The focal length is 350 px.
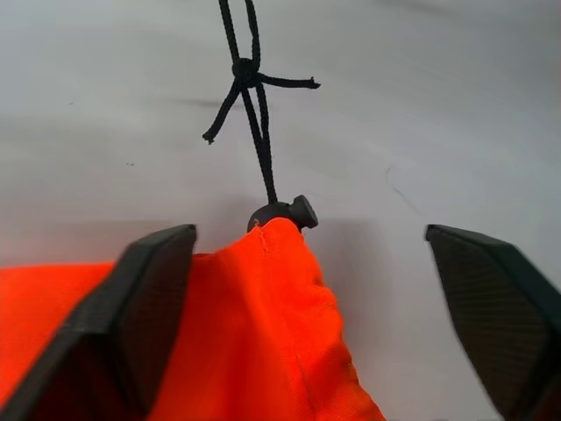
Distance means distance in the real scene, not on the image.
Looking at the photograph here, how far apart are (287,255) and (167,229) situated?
1.74 inches

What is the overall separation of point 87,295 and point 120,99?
0.09 metres

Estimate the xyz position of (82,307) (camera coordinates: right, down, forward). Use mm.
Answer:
(-35, 17, 61)

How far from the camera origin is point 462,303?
0.275 ft

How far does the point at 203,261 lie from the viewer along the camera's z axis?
0.10m

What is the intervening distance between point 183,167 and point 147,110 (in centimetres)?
2.8

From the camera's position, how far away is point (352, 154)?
0.14 metres

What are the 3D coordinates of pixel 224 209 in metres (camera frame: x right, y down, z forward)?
(-0.020, -0.001, 0.121)

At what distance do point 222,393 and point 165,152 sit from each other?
0.08m

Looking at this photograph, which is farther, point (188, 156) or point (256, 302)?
point (188, 156)

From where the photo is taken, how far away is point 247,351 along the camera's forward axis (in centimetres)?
8.7

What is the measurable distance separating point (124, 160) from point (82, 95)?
33 millimetres

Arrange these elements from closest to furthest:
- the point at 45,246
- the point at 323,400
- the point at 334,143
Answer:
the point at 323,400 → the point at 45,246 → the point at 334,143

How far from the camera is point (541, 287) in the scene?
63mm

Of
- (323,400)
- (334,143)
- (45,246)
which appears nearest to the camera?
(323,400)

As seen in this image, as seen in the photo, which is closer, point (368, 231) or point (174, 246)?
point (174, 246)

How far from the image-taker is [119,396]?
2.47 inches

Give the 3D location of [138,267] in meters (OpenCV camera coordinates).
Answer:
(-0.029, 0.011, 0.070)

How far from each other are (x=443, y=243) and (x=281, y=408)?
5.9 centimetres

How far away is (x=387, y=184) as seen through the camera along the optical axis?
14.0 centimetres

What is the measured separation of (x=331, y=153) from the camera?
139 mm

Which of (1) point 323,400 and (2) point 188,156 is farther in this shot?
(2) point 188,156

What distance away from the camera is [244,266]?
0.298ft
